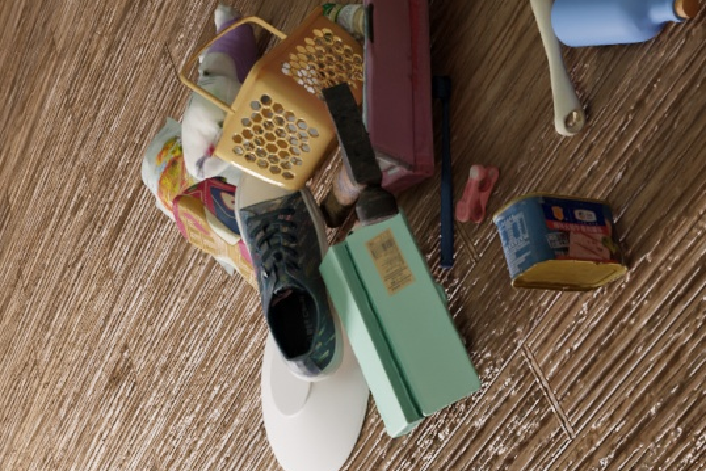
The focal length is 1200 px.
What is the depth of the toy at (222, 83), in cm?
147.5
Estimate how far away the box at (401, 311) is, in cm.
112.5
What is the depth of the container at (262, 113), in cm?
123.8
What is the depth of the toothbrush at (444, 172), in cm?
114.4
